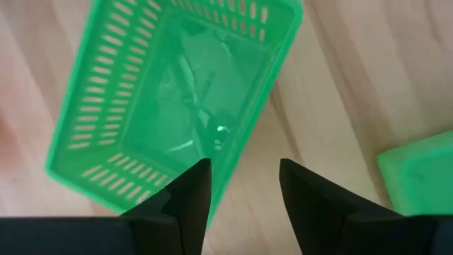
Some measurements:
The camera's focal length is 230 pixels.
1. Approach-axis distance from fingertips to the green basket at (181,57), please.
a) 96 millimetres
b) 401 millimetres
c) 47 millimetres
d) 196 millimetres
a)
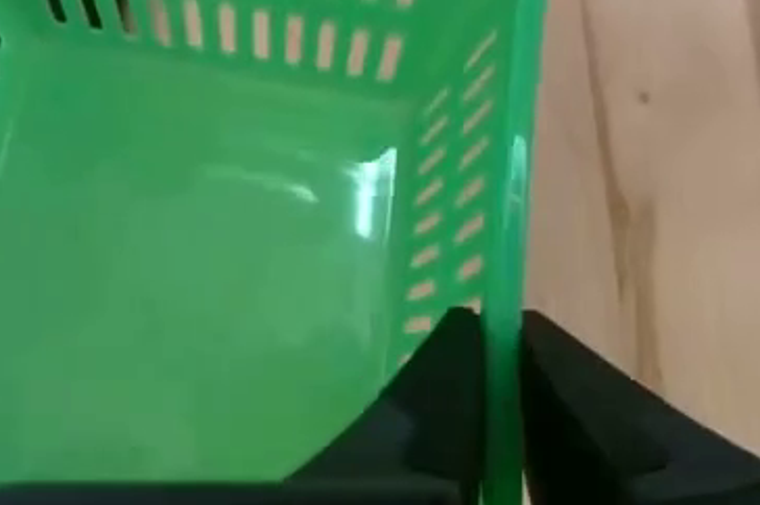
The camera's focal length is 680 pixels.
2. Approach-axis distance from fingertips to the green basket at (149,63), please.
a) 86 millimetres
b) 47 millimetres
a)
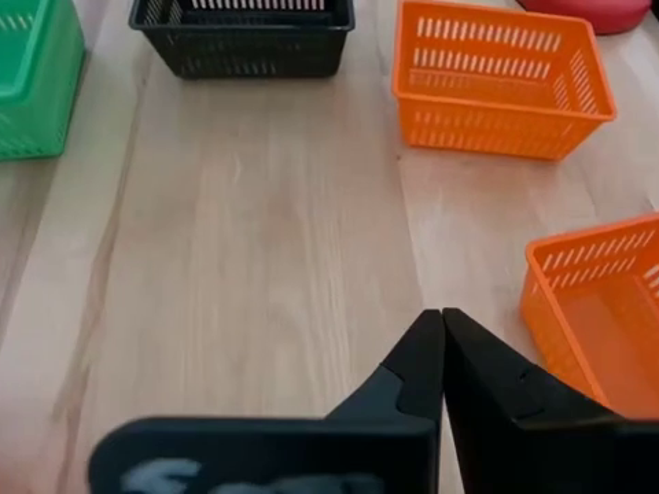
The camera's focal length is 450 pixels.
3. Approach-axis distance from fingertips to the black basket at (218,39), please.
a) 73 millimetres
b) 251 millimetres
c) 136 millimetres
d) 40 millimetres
b)
